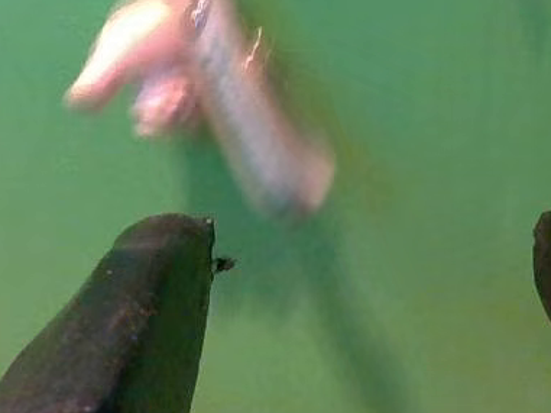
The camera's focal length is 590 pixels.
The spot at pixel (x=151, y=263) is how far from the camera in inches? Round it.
3
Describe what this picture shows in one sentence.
A blurred hand and a pale, elongated object appear over a green surface, with the dark jaws of a gripper at the left and right.
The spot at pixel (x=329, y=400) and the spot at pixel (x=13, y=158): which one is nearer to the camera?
spot at pixel (x=13, y=158)
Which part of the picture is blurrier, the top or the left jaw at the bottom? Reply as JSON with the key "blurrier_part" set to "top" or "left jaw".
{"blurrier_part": "top"}
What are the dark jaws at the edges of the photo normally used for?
gripping and holding objects
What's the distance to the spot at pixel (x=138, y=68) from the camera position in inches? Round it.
6
